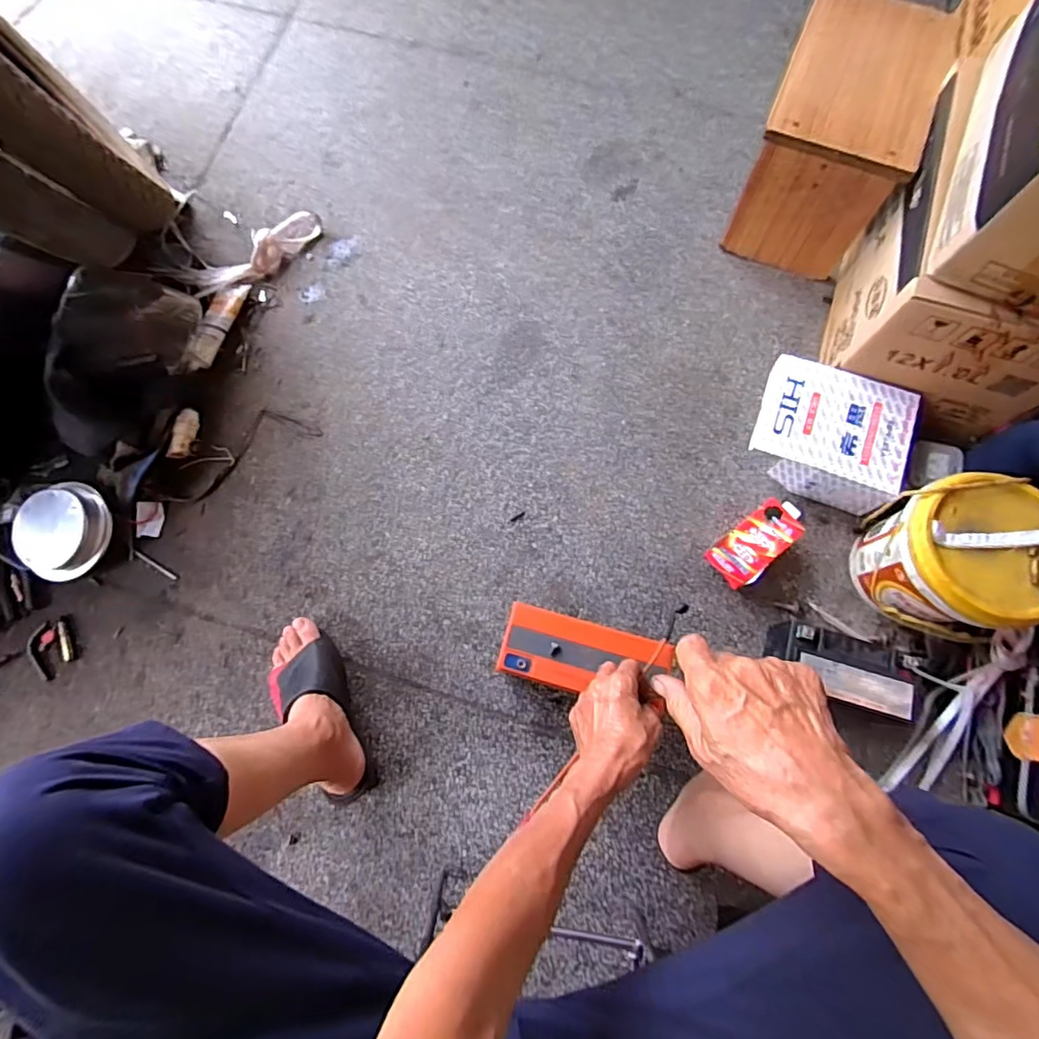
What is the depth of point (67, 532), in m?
0.737
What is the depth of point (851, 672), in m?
0.654
